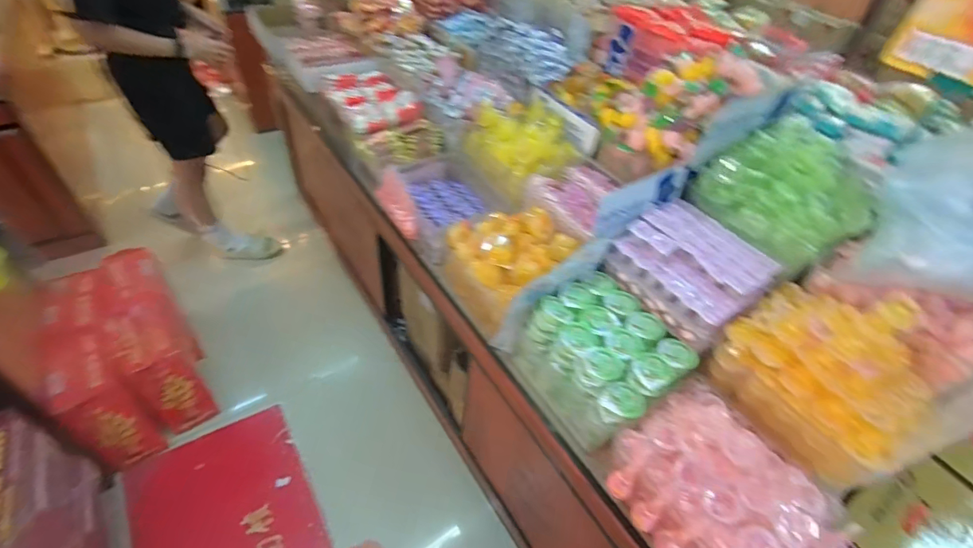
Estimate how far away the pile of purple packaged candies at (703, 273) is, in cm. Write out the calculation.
Opposite edges: (639, 216), (742, 311)
Physical size ≈ 29.5 cm
Size in the image = √((742 − 639)² + (311 − 216)²) = 140 px
Focal length ≈ 450 px
Distance from the camera = focal length × physical size ÷ size in the image = 450 × 29.5 ÷ 140 = 94.8 cm
